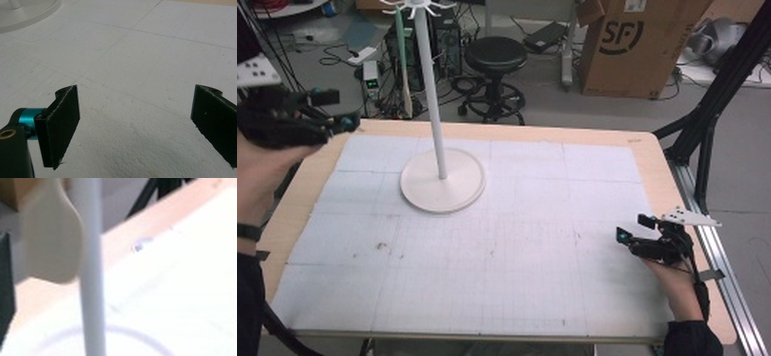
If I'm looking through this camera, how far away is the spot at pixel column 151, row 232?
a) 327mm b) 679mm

b

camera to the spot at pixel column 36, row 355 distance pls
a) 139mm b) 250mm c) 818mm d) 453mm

d

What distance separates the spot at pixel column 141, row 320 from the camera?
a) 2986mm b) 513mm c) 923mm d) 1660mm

b

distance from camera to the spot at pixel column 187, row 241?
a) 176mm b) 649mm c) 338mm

b

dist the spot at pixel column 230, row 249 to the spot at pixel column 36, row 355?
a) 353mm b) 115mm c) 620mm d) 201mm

a

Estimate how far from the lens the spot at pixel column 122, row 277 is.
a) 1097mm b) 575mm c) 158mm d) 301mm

b

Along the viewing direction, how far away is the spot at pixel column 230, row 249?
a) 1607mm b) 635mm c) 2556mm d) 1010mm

b

